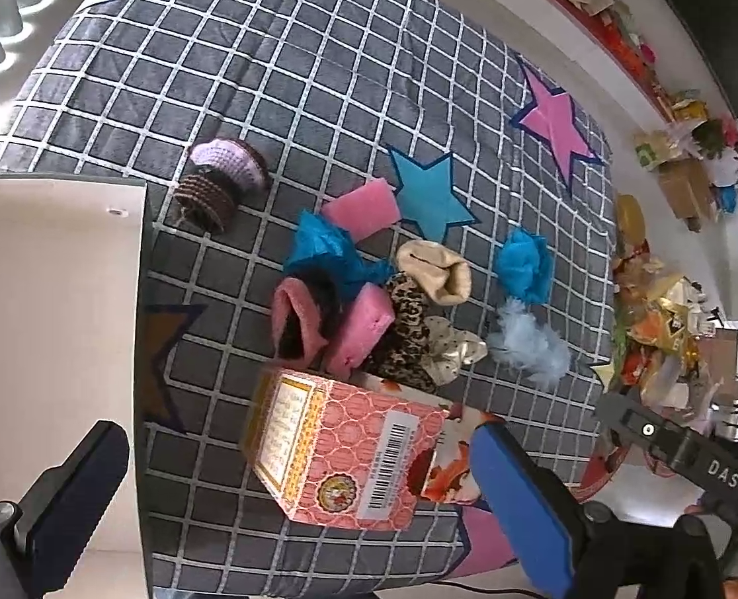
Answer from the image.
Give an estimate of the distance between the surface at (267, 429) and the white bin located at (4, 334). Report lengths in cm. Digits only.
22.2
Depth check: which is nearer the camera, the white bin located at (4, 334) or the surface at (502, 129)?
white bin located at (4, 334)
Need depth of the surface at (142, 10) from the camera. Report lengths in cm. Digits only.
28.7
